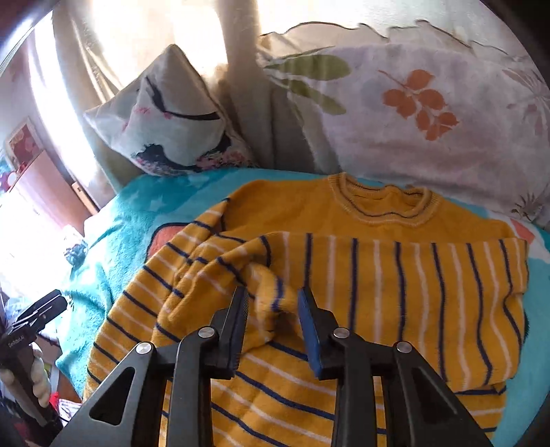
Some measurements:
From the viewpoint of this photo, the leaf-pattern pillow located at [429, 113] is 143 millimetres away.
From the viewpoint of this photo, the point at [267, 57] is 186 millimetres away.
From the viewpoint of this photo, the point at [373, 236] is 205 millimetres away.
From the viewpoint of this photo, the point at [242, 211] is 261 millimetres away.
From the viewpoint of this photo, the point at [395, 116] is 170 millimetres away.
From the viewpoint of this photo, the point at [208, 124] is 281 millimetres away.
